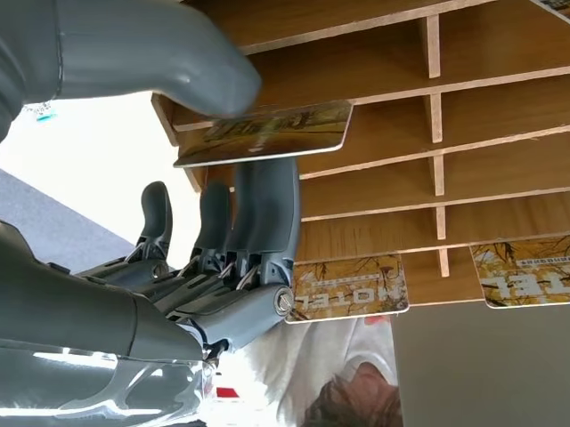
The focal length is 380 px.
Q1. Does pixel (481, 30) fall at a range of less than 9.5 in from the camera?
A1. Yes

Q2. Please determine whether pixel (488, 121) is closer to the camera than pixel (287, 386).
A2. Yes

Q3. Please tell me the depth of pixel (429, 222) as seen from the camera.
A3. 7.2 in

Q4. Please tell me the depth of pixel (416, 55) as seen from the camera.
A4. 5.4 in

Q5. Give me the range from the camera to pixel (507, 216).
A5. 6.8 in

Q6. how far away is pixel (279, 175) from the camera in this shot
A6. 5.4 in

